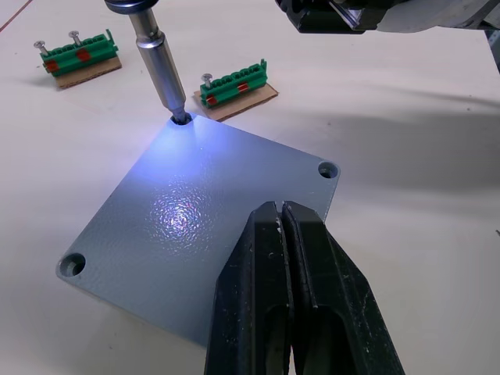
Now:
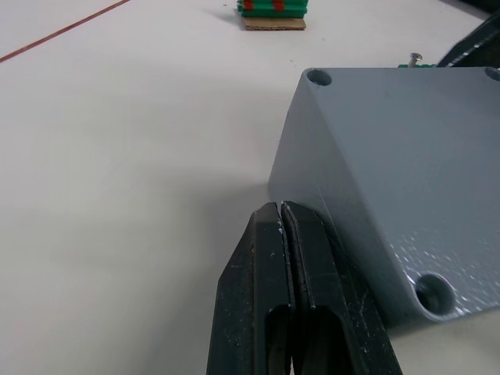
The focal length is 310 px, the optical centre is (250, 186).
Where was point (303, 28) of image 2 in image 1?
[120, 66]
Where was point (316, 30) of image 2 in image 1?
[133, 63]
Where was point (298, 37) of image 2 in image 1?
[116, 78]
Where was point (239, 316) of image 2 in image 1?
on the gripper
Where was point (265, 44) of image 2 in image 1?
[84, 99]
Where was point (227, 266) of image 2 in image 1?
on the gripper
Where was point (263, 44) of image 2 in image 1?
[82, 99]
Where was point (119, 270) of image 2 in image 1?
out of view
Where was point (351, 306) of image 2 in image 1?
on the gripper
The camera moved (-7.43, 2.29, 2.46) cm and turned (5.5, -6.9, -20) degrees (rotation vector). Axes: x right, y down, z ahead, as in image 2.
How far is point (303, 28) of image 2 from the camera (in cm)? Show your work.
Same point in image 1: (120, 66)
Lens distortion: small
Without the rotation = (120, 66) rotated by (-5.5, 6.9, 20) degrees = (205, 74)
Parallax in x = 205 - 303 = -98 px
Pixels from centre = 205 - 250 = -45 px
Depth = (focal length · move right - pixels from centre · move ahead) / parallax = (310 · (-7.43) - (-45) · 2.46) / (-98) = (-2303.3 - (-110.7)) / (-98) = -2192.6 / (-98) = 22.4 cm
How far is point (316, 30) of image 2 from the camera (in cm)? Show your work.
Same point in image 1: (133, 63)
Lens distortion: small
Without the rotation = (133, 63) rotated by (-5.5, 6.9, 20) degrees = (217, 75)
Parallax in x = 217 - 316 = -99 px
Pixels from centre = 217 - 250 = -33 px
Depth = (focal length · move right - pixels from centre · move ahead) / parallax = (310 · (-7.43) - (-33) · 2.46) / (-99) = (-2303.3 - (-81.18)) / (-99) = -2222.12 / (-99) = 22.4 cm
